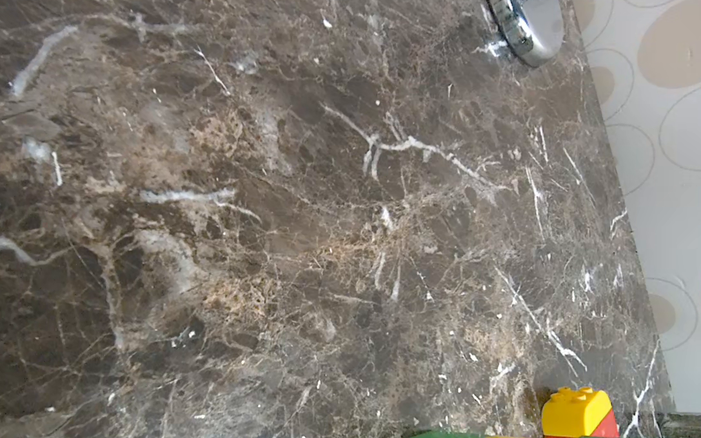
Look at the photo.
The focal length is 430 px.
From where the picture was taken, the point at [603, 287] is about 0.54 m away.
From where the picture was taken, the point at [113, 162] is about 0.17 m away.
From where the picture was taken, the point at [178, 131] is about 0.20 m away.
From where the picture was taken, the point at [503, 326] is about 0.36 m away.
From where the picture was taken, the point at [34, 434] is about 0.12 m away.
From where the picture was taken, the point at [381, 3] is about 0.35 m away.
